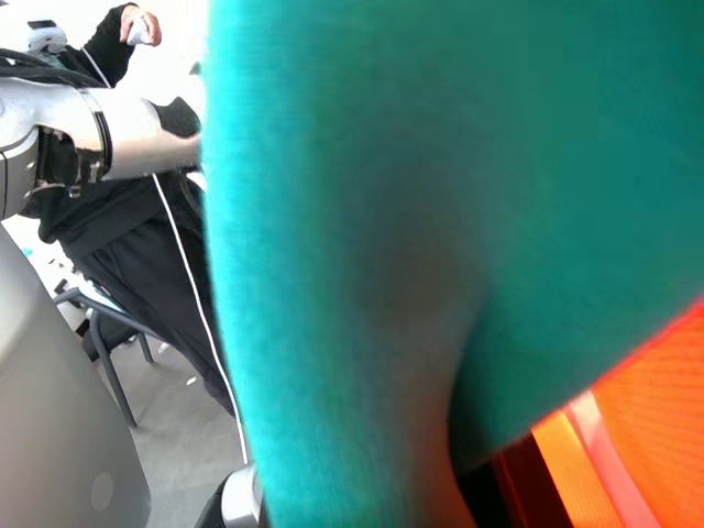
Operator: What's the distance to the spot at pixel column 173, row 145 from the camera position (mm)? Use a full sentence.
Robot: The distance from the camera to the spot at pixel column 173, row 145 is 363 millimeters.
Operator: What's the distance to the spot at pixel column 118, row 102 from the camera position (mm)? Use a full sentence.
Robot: The distance from the camera to the spot at pixel column 118, row 102 is 329 millimeters.
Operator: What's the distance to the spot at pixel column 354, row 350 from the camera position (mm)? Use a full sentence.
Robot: The distance from the camera to the spot at pixel column 354, row 350 is 55 millimeters.
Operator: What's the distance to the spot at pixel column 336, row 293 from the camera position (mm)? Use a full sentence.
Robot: The distance from the camera to the spot at pixel column 336, row 293 is 53 millimeters.
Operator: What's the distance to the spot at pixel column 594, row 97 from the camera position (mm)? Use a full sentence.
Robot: The distance from the camera to the spot at pixel column 594, row 97 is 52 millimeters.
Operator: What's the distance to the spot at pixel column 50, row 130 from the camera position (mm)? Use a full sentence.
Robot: The distance from the camera to the spot at pixel column 50, row 130 is 283 millimeters.
